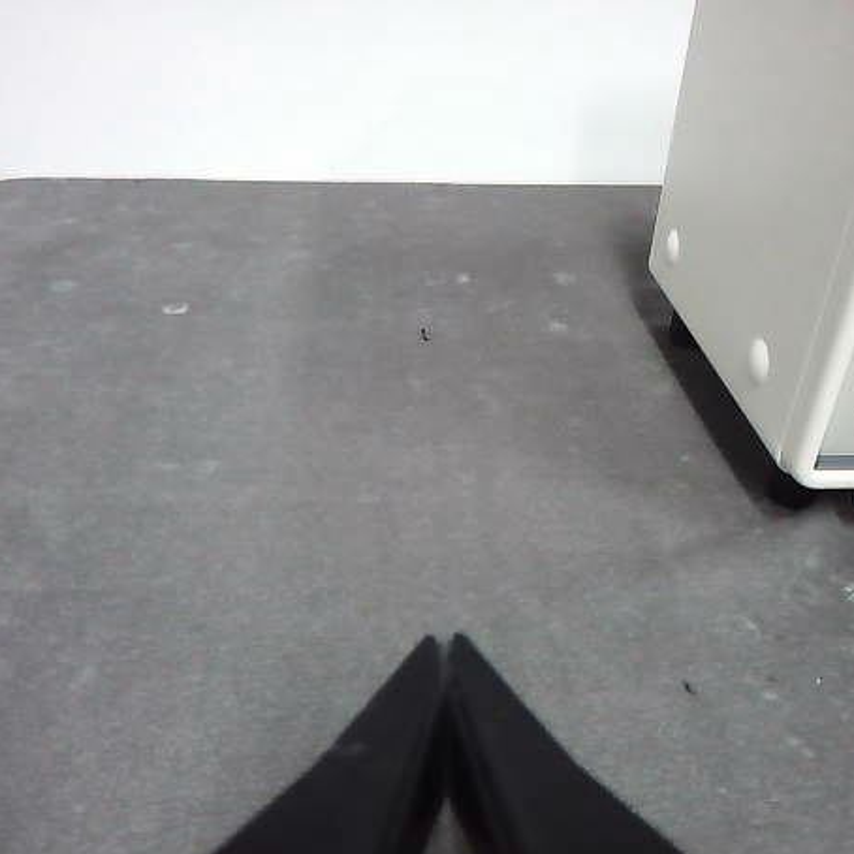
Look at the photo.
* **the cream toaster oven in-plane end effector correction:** 5.0 in to the right, 1.4 in up.
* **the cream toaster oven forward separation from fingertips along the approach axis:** 7.0 in.
